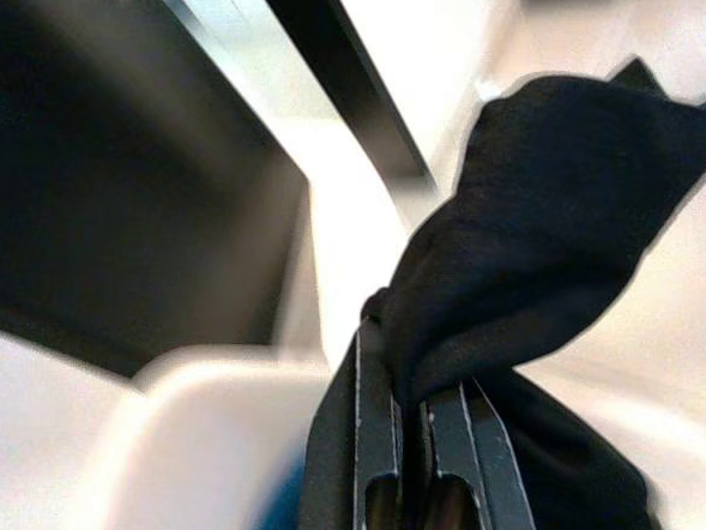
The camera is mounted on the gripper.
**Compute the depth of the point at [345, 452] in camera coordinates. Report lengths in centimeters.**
7.0

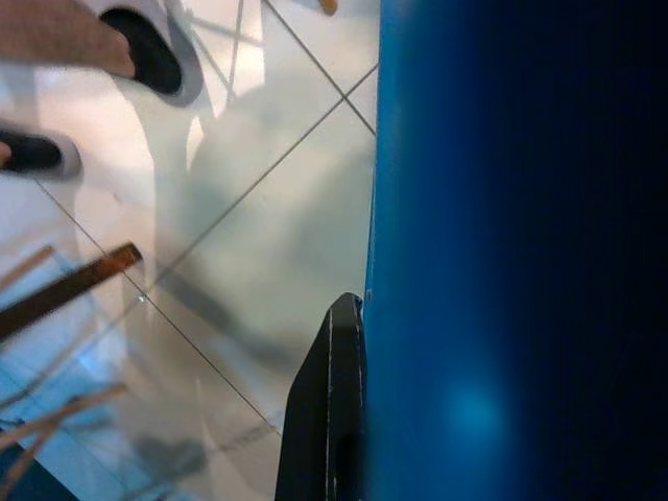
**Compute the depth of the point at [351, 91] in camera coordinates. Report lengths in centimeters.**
62.1

